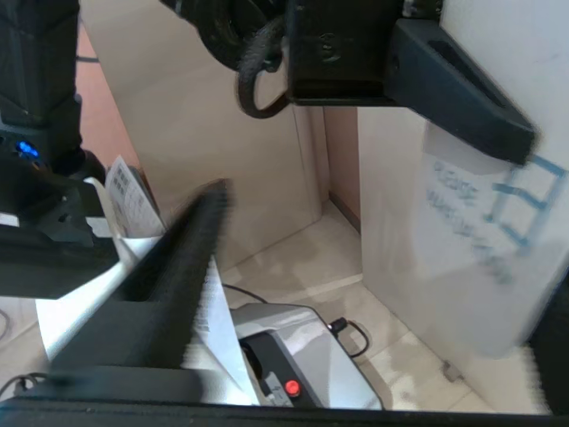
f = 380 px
(1) What's the 3D distance point (154, 102) to point (9, 346)?
A) 79.4 cm
B) 142.3 cm
C) 254.8 cm
Solution: A
(2) Point (470, 360) is how far from the camera?
A) 74.4 cm
B) 107.2 cm
Solution: A
(3) What's the camera's distance to point (9, 346)?
A) 106.6 cm
B) 151.1 cm
C) 53.0 cm
D) 75.1 cm
Solution: A
(4) Tell me how far into the scene point (318, 207) sits, measured from the camera.
A) 219.0 cm
B) 117.2 cm
Solution: B
(5) closer one? point (312, 245) / point (154, 102)
A) point (312, 245)
B) point (154, 102)
Solution: B
(6) nearer the camera? point (376, 384) or point (48, 223)
A) point (376, 384)
B) point (48, 223)
Solution: B
(7) distance from point (318, 207) to point (470, 360)?
A) 87.8 cm
B) 60.2 cm
C) 41.4 cm
Solution: B
